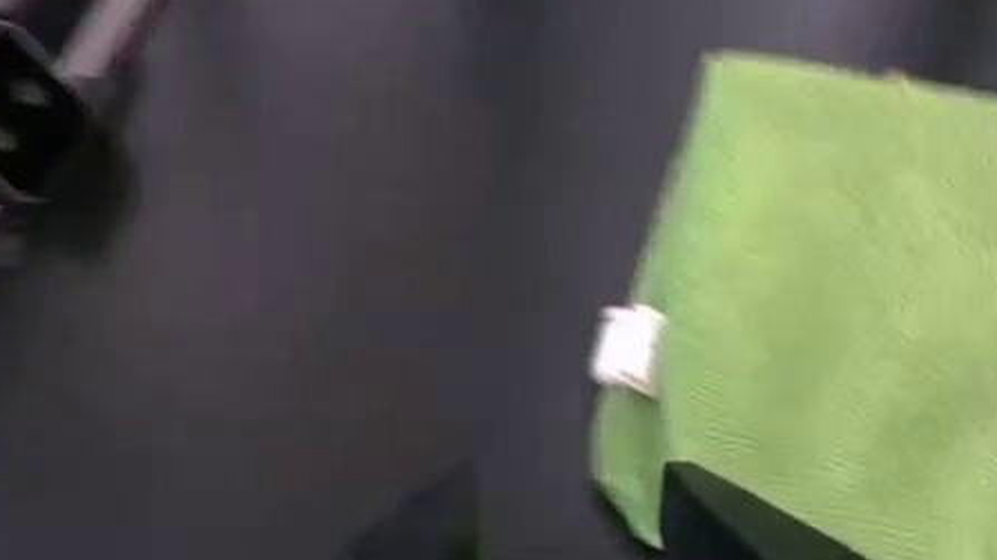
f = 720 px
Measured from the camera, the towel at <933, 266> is 20cm away.
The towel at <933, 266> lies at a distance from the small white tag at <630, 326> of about 8cm.
